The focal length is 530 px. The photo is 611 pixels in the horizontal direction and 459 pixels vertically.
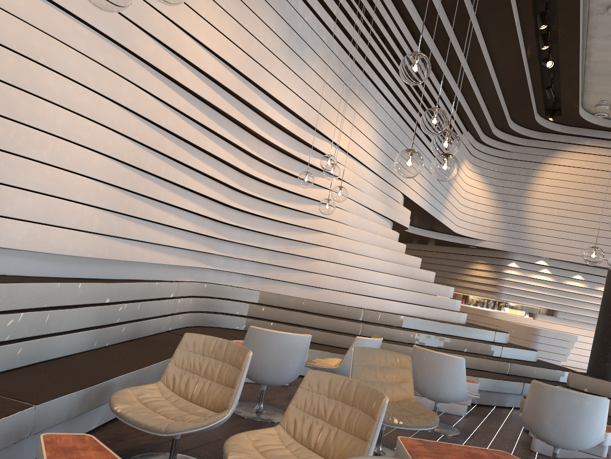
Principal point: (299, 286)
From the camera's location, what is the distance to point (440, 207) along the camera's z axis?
452 inches

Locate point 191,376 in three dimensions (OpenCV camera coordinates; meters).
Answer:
(-0.67, 0.56, 3.26)

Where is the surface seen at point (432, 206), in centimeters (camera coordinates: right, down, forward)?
(275, -165, 1090)

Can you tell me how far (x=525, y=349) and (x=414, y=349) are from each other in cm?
345

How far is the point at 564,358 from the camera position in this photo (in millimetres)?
13326

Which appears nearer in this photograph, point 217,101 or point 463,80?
point 217,101

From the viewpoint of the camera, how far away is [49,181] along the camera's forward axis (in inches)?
127

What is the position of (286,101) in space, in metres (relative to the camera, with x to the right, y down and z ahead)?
(-0.14, -1.87, 5.35)

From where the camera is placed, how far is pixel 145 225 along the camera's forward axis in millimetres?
4374

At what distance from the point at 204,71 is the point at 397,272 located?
439 centimetres

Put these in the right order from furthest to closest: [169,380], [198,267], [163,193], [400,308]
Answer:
[400,308] → [198,267] → [163,193] → [169,380]

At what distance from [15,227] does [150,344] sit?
185cm

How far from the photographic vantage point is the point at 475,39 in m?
8.80

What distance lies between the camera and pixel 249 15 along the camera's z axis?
15.0 feet

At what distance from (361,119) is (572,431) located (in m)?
4.67

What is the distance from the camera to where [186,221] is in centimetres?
503

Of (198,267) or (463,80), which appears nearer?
(198,267)

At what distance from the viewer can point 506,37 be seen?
8.92m

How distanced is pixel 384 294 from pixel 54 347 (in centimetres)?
485

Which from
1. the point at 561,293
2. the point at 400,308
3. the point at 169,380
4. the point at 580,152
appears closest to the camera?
the point at 169,380

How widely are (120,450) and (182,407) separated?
0.50m

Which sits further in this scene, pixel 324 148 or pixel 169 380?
pixel 324 148

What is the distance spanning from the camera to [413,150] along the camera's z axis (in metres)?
3.02
